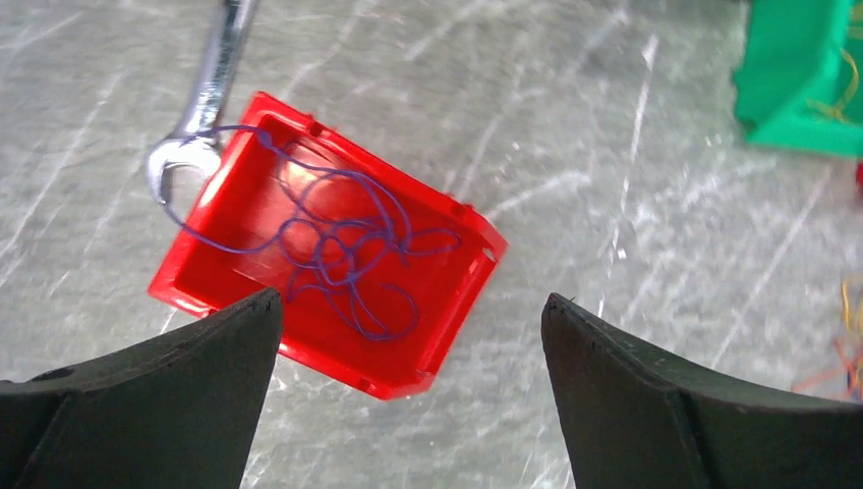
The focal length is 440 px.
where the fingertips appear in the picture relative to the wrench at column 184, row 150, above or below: below
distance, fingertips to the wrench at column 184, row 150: 222 millimetres
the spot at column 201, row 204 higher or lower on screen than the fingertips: higher
